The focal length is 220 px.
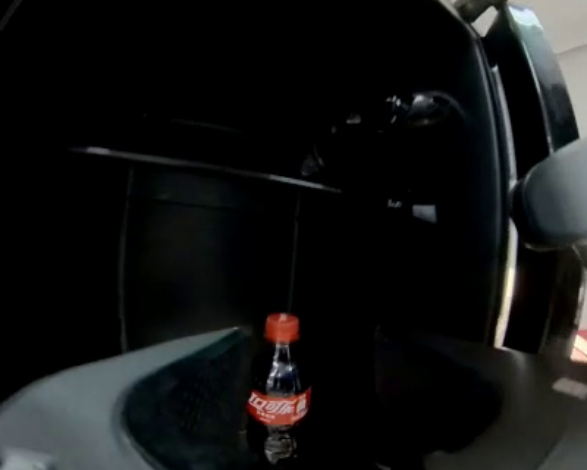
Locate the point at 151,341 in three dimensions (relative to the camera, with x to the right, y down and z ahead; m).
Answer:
(-0.232, 0.175, 0.317)

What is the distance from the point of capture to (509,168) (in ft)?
0.369

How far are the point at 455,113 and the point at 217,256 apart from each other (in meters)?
0.357

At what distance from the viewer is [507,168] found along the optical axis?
113 mm

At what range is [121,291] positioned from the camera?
0.966ft

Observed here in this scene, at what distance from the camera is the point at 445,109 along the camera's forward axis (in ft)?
0.445

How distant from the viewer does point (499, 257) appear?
4.53 inches

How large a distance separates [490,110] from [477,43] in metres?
0.068

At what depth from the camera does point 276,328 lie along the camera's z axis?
0.613ft

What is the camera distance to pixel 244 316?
1.214 feet

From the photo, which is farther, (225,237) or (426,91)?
(225,237)

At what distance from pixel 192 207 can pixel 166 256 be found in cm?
8.6

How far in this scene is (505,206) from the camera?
0.372ft

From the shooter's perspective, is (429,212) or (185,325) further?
(185,325)

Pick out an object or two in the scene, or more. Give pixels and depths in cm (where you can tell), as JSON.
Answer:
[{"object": "small cola bottle", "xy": [278, 400], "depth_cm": 17.0}, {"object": "wire shelf", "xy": [213, 169]}]

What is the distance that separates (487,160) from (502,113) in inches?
1.73

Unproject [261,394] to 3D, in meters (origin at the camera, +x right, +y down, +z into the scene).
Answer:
(-0.030, 0.140, 0.174)
